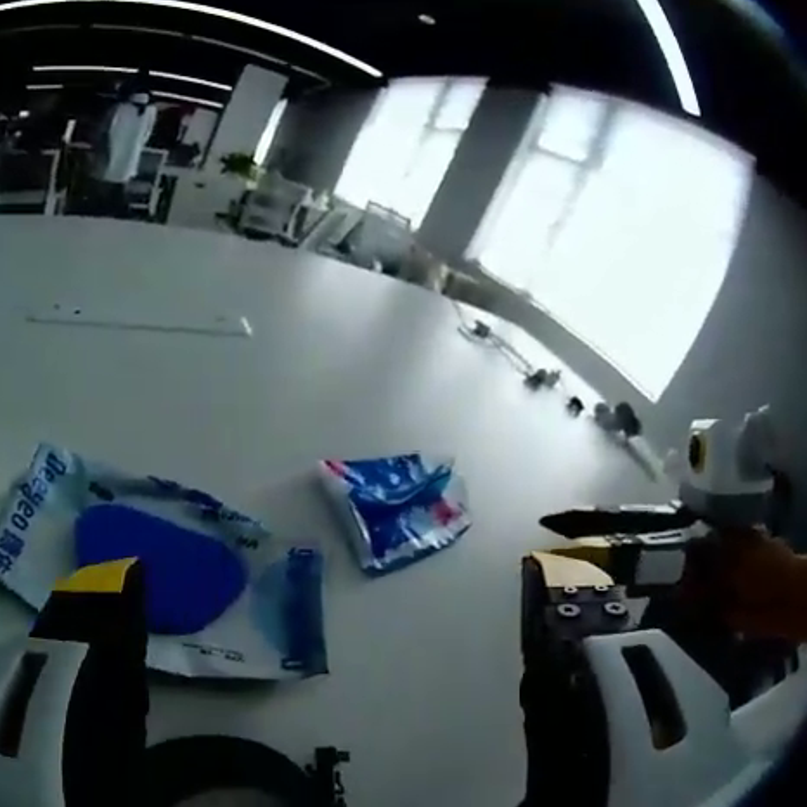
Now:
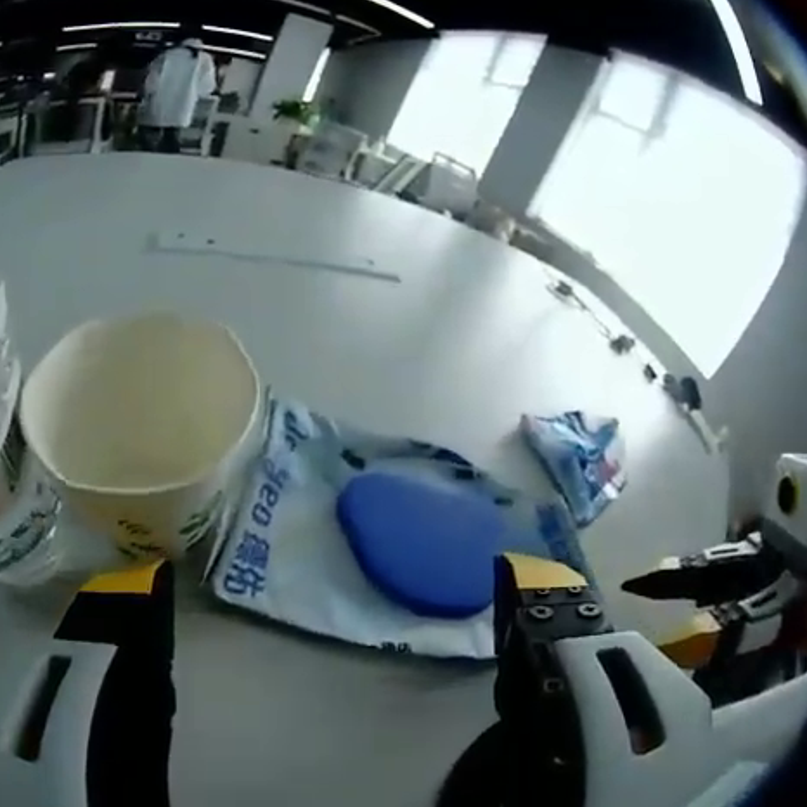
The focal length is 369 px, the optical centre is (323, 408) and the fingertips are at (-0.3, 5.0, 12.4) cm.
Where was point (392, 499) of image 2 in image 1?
[121, 526]
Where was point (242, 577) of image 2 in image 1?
[1, 560]
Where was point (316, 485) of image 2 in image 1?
[64, 508]
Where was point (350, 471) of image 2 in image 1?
[96, 501]
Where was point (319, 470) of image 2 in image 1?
[69, 497]
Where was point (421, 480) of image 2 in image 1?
[163, 516]
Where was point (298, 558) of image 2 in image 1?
[40, 557]
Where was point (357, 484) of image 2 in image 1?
[96, 510]
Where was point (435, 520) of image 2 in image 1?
[156, 548]
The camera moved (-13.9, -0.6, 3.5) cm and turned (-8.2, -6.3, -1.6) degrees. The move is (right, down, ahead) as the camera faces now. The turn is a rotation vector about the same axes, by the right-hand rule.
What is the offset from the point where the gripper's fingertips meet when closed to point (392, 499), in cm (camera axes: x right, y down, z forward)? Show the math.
Same point in image 1: (121, 526)
Lens distortion: too large to triangulate
Estimated depth ~ 18.2 cm
Right of the camera = (x - centre x) * depth / focal length = (392 - 323) * 18.2 / 369 = 3.4 cm
Down from the camera = (y - centre y) * depth / focal length = (499 - 408) * 18.2 / 369 = 4.5 cm
Offset = (right, down, depth) - fingertips = (3.4, 4.5, 18.2) - (-0.3, 5.0, 12.4) = (3.7, -0.5, 5.8) cm
Between the fingers? no
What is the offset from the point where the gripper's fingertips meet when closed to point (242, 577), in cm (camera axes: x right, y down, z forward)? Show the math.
Same point in image 1: (1, 560)
Lens distortion: too large to triangulate
Estimated depth ~ 13.1 cm
Right of the camera ~ -3.2 cm
Down from the camera ~ 6.6 cm
Offset = (right, down, depth) - fingertips = (-3.2, 6.6, 13.1) - (-0.3, 5.0, 12.4) = (-2.9, 1.6, 0.7) cm
Between the fingers? maybe
